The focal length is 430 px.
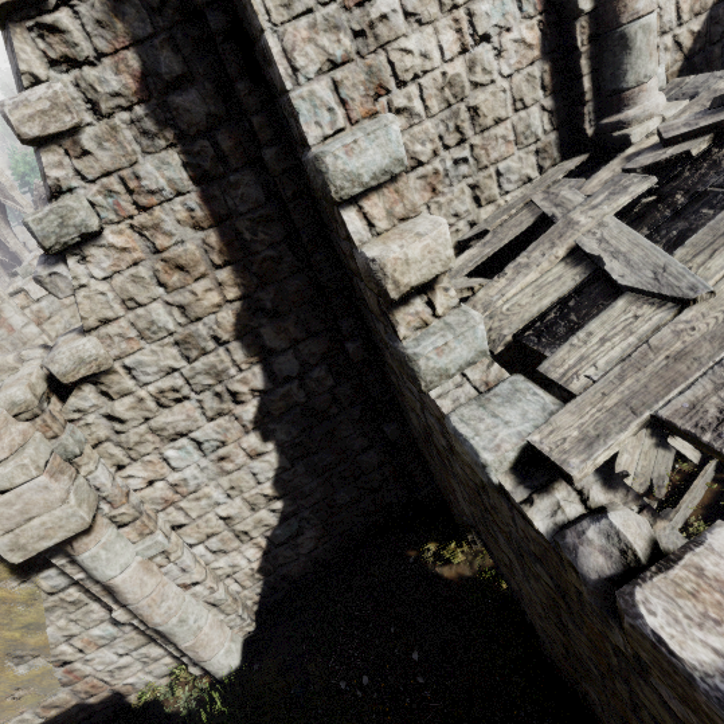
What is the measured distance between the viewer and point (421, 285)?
400 centimetres

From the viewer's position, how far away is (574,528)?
9.80 feet

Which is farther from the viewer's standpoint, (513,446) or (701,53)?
(701,53)

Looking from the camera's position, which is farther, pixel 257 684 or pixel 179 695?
pixel 179 695

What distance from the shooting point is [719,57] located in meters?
6.48

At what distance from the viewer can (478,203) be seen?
6163 mm

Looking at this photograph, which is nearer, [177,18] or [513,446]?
[513,446]

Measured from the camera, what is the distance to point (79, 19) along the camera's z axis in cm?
392

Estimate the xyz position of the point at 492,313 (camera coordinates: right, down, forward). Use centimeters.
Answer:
(141, -53, 469)

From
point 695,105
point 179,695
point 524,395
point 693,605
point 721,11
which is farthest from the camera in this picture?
point 179,695

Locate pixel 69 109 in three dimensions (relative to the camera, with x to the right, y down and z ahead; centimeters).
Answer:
(-292, -252, 410)

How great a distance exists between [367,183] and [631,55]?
4270 mm

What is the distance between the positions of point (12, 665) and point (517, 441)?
853cm

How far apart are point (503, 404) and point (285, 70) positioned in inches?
138

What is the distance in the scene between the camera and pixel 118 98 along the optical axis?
168 inches

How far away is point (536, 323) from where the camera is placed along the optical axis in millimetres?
4295

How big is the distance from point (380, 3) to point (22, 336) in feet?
32.5

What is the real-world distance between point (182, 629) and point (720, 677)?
700 cm

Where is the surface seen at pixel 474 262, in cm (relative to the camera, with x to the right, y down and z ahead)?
(146, -130, 559)

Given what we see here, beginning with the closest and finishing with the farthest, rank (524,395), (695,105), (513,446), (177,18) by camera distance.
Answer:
(513,446)
(524,395)
(177,18)
(695,105)

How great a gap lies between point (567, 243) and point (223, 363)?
4.50 metres

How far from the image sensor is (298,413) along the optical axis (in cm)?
658

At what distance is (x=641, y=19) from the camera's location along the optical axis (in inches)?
204
